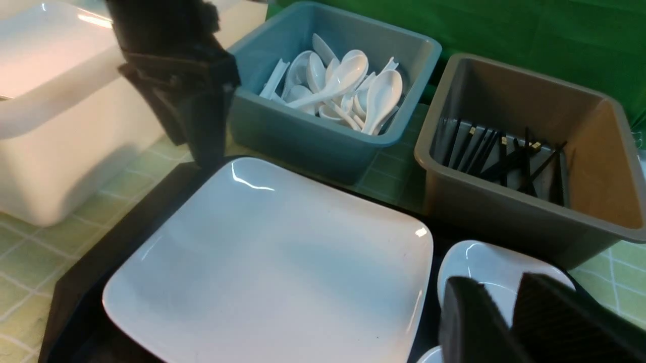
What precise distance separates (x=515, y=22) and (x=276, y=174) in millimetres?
353

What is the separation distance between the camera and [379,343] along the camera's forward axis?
1.214ft

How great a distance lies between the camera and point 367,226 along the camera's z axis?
1.524 feet

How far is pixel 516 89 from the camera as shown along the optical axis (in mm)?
587

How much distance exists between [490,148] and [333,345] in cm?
36.0

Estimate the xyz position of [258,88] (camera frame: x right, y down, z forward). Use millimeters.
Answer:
(-93, -129, 580)

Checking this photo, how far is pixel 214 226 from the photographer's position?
435mm

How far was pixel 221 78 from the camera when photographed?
0.300 metres

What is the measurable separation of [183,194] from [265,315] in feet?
0.470

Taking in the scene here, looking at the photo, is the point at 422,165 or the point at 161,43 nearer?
the point at 161,43

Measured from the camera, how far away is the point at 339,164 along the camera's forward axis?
0.500 m

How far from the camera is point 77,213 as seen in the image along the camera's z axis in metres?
0.442

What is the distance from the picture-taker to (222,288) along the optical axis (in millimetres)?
391

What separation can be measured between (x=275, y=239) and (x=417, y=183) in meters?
0.190

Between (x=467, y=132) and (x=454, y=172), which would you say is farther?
(x=467, y=132)

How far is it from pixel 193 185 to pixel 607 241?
38.2cm

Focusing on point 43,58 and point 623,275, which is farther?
point 43,58

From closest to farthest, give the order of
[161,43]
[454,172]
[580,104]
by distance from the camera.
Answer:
1. [161,43]
2. [454,172]
3. [580,104]

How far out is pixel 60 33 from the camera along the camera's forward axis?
0.695 m

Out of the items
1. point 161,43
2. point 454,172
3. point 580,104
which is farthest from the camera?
point 580,104

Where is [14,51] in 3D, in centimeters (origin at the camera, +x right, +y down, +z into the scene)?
(-44.0, -19.3, 63.5)

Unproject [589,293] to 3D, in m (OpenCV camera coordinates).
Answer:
(0.249, 0.100, 0.444)

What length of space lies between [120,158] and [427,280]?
0.331 meters
